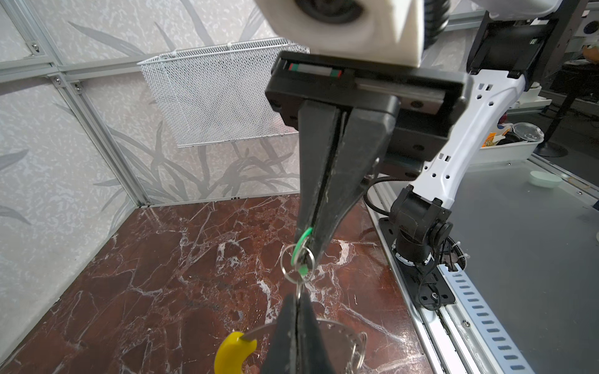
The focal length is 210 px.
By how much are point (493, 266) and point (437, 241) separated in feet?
0.57

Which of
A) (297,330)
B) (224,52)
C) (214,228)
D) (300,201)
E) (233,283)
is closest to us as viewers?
(297,330)

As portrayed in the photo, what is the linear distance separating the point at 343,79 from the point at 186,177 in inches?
28.37

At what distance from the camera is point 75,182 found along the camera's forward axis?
54.3 cm

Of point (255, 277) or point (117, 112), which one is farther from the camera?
point (117, 112)

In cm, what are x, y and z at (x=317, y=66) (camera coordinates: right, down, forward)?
(1.0, -6.0, 11.3)

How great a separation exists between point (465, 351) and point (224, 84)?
0.67 metres

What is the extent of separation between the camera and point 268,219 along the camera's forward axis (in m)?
0.57

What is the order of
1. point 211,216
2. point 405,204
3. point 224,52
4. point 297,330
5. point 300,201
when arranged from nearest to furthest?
point 297,330
point 300,201
point 405,204
point 224,52
point 211,216

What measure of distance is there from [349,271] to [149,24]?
67.8 centimetres

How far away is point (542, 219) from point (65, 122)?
1.17 meters

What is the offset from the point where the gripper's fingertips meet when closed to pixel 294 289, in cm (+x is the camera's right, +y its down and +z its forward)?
(-0.8, 14.0, 32.1)

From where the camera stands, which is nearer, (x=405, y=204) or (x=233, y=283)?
(x=405, y=204)

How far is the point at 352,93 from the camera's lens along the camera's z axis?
0.334 feet

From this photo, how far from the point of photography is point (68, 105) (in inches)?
21.03

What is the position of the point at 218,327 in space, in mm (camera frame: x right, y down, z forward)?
(-143, 235, 373)

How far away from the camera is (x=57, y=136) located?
50.9 cm

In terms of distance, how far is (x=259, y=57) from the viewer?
48.1 cm

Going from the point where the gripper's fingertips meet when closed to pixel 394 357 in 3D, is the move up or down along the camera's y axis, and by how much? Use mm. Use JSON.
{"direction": "down", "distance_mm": 192}

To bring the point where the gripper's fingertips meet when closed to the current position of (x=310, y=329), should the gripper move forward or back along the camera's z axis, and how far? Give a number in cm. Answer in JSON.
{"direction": "back", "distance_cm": 2.3}

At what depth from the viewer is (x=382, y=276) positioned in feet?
1.37

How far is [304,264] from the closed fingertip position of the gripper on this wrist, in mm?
21

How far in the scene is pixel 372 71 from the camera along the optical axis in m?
0.10

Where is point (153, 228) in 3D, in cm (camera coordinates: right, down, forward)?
(-40.9, 11.1, 58.9)

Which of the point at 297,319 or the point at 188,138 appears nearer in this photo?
the point at 297,319

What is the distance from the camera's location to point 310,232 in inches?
4.24

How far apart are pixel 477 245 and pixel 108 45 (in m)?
0.94
